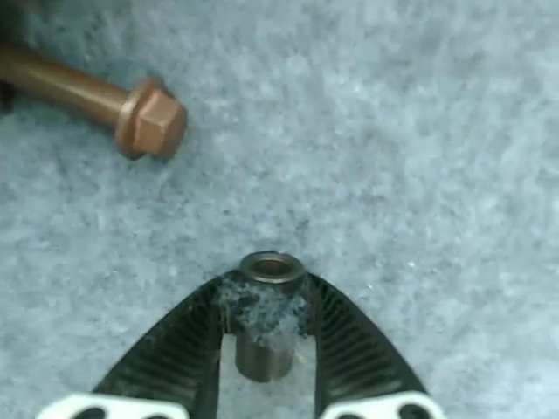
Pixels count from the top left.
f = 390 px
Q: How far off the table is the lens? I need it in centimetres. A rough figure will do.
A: 10 cm.
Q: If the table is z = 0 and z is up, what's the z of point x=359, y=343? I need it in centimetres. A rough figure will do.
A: 3 cm.
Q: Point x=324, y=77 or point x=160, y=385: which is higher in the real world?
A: Point x=160, y=385.
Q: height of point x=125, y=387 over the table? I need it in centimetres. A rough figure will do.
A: 4 cm.
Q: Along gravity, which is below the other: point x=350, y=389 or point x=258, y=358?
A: Point x=258, y=358.
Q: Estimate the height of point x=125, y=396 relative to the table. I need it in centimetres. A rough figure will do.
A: 5 cm.
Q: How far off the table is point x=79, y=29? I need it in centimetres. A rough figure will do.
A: 0 cm.
